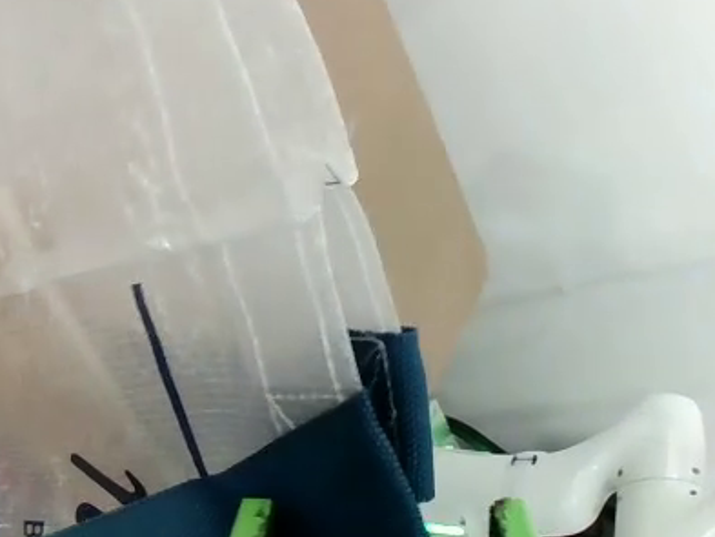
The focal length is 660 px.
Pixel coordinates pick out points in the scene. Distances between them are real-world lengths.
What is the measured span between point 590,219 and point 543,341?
33.2cm

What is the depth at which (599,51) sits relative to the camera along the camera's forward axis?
0.97 meters

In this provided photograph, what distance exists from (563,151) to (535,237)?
0.657ft

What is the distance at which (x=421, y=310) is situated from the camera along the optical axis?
695 millimetres

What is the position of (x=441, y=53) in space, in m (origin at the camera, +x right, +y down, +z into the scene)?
(0.141, -0.374, 1.100)

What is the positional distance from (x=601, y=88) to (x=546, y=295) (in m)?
0.48

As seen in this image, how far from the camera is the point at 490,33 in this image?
104.0 centimetres

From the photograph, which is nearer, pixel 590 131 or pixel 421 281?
pixel 421 281

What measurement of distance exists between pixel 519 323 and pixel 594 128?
1.620 ft

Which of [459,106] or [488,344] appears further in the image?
[488,344]

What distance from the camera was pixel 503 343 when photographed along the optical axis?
144.3 cm

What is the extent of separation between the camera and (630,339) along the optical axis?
1286mm

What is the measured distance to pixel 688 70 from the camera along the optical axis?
3.003 feet

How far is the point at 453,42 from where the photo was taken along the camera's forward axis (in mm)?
1076

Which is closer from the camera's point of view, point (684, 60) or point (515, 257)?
point (684, 60)

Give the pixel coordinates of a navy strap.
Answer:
(315, 496)

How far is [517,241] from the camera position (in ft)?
4.18

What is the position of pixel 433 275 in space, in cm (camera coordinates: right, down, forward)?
(8.3, 0.7, 71.4)
